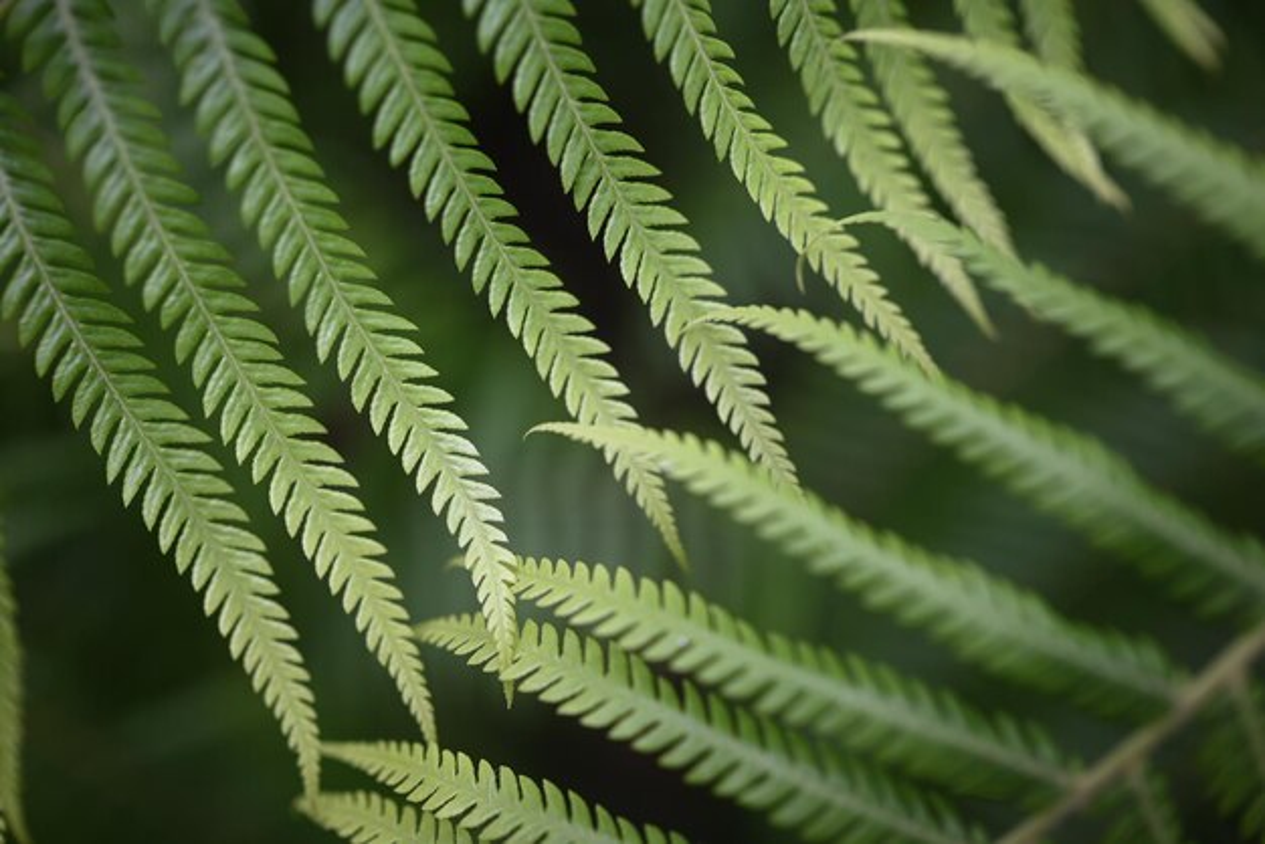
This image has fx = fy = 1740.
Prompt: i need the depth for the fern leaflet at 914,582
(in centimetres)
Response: 31.0 cm.

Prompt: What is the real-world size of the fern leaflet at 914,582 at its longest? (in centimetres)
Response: 12.0 cm.

